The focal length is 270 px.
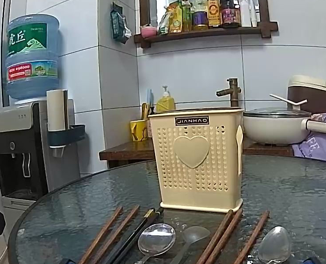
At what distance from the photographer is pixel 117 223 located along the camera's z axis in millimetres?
402

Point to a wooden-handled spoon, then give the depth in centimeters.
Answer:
(140, 262), 27.0 centimeters

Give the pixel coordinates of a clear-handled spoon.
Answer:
(274, 247)

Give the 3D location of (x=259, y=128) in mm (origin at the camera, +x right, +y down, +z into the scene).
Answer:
(360, -19, 985)

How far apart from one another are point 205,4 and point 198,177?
122.7 cm

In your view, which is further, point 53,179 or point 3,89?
point 3,89

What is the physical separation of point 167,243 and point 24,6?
1606 millimetres

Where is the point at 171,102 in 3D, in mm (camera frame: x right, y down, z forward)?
(46, -164, 1501)

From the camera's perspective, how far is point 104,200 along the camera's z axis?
52.4 centimetres

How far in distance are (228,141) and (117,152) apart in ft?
2.72

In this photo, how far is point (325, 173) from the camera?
22.56 inches

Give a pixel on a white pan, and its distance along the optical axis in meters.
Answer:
(277, 125), 0.938 meters

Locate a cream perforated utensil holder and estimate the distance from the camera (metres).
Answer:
(198, 165), 0.414 metres

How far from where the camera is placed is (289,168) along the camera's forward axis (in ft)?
2.13

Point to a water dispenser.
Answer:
(20, 160)

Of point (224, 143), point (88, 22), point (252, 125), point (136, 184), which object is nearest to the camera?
point (224, 143)

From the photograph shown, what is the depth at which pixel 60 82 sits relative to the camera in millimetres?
1301

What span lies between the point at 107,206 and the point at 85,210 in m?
0.04

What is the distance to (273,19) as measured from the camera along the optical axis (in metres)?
1.31

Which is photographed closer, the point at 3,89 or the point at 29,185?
the point at 29,185

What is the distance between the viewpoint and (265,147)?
38.70 inches

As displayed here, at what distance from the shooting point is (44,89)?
1158mm
